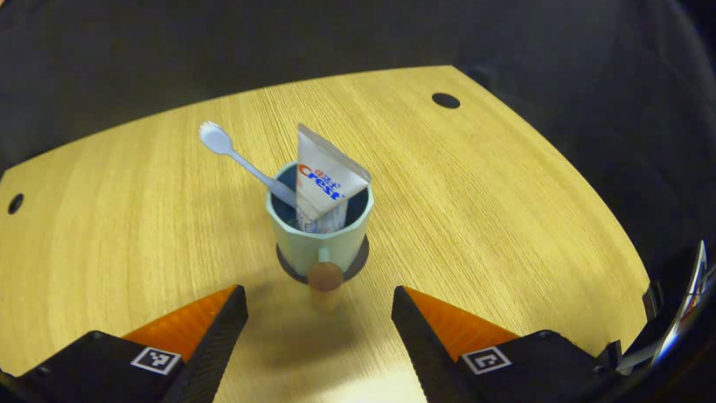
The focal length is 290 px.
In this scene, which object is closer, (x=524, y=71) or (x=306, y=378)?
(x=306, y=378)

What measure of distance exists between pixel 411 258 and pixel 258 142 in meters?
0.283

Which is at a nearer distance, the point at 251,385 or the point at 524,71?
the point at 251,385

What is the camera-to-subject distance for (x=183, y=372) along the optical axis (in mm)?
60

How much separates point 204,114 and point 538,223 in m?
0.569

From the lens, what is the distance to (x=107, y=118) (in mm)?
303

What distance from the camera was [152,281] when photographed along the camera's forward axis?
0.249 m

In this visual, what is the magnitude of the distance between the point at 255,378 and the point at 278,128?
392 millimetres

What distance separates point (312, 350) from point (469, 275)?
0.633 ft

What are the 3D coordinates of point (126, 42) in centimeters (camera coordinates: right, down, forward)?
(-30.3, -23.8, 21.6)

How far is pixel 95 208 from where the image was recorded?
0.948 feet

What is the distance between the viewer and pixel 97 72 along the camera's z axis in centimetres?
22.5

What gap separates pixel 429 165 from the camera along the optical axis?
40.6cm

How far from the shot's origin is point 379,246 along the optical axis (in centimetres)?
31.5

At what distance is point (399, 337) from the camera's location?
0.825ft

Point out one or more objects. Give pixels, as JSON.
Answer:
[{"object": "cup", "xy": [320, 242]}, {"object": "coaster", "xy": [356, 266]}]

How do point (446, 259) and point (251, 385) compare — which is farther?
point (446, 259)

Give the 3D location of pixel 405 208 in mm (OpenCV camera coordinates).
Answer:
(60, 11, 354)
